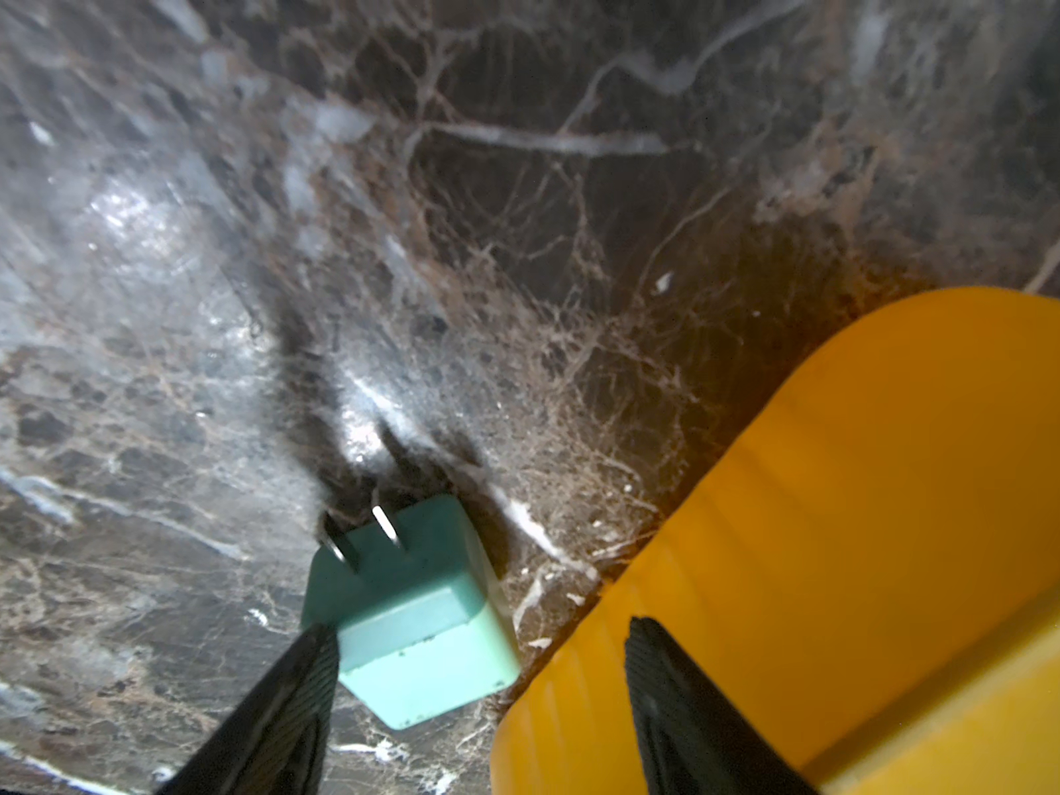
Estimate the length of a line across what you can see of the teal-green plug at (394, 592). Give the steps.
True size: about 5.1 cm
Edge pixels: (367, 525), (444, 712)
Size in pixels = sqrt((444 - 367)^2 + (712 - 525)^2) = 202 px
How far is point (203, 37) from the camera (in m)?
0.065
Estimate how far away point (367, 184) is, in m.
0.078
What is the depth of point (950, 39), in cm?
8.3
